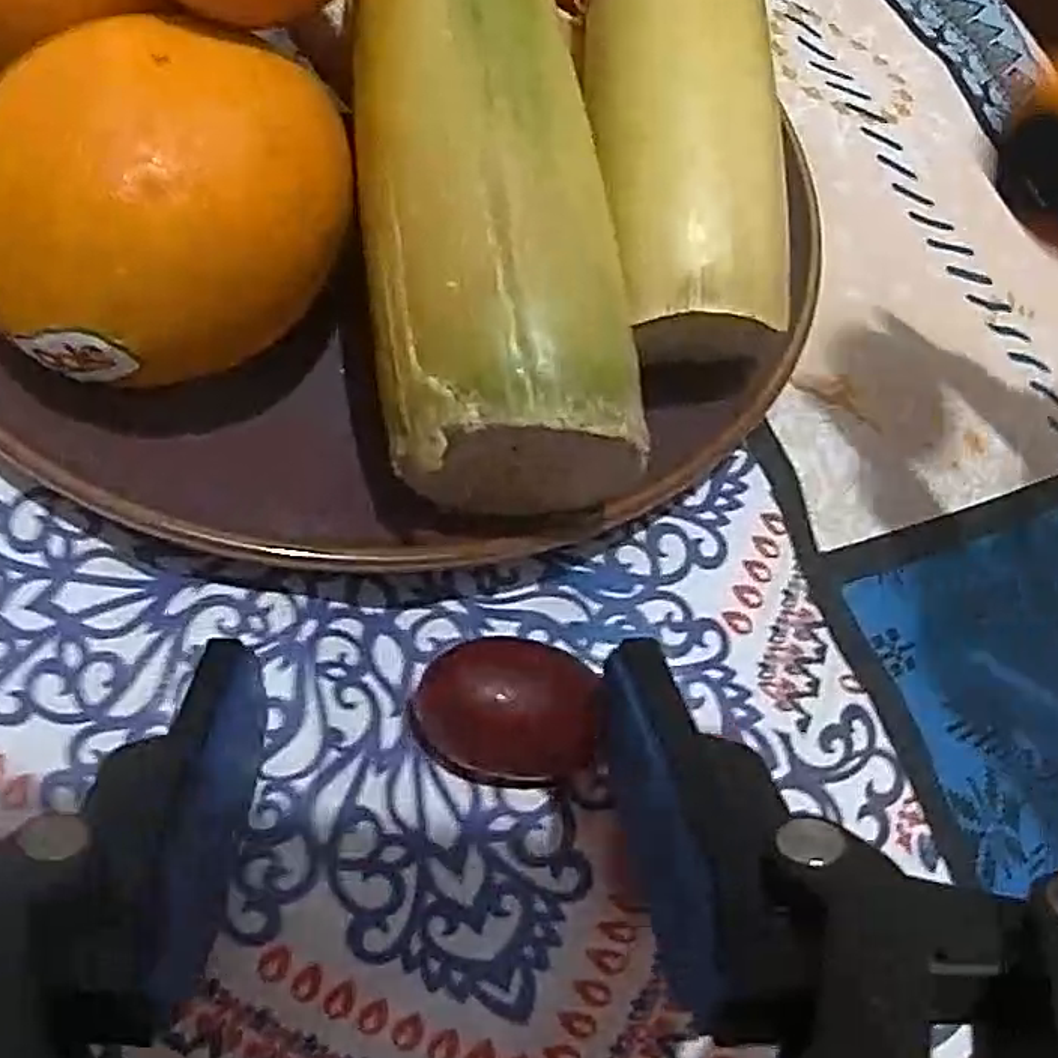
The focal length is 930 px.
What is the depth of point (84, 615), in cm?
12.3
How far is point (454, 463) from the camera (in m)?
0.115
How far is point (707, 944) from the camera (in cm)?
6.9
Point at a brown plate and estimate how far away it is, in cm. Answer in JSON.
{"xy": [263, 460], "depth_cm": 14.0}
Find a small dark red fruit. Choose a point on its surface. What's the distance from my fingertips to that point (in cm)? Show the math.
Where the fingertips would meet: pixel (436, 669), depth ≈ 13.1 cm
Small dark red fruit: pixel (505, 711), depth ≈ 11.7 cm
Ahead = object depth − fingertip depth = 11.7 − 13.1 = -1.4 cm
Right of the fingertips ≈ 0.9 cm
Down from the fingertips ≈ 0.2 cm
Straight-line distance = √(ahead² + right² + down²) = √((-1.4)² + 0.9² + 0.2²) = 1.7 cm
